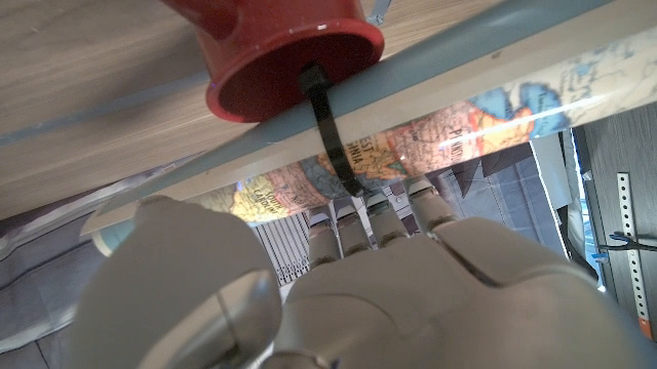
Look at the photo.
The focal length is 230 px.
Question: Measure the straight-line distance from the point at <241, 57> to the point at <573, 183>. Measure in centimetres.
Answer: 193.0

Question: For this image, determine the depth of the point at <241, 57>. Measure in centimetres.
Answer: 7.9

Question: Which is at less depth: the point at <59, 50> or the point at <573, 183>?
Answer: point at <59, 50>

Question: what's the real distance the point at <467, 163> to the point at <55, 115>
Measure in centimetres.
Answer: 66.8

Question: i need the depth for the point at <55, 115>
Measure in centimetres.
Answer: 19.7

Question: Along the viewing direction, how far away is the point at <467, 163>? Measure in centimetres.
Answer: 54.3

Question: Looking at this photo, what's the depth of the point at <58, 334>? Measure in centimetres.
Answer: 45.1

Question: How far is the point at <432, 177> from where the picture was taken? Measure in centimetres.
Answer: 53.0

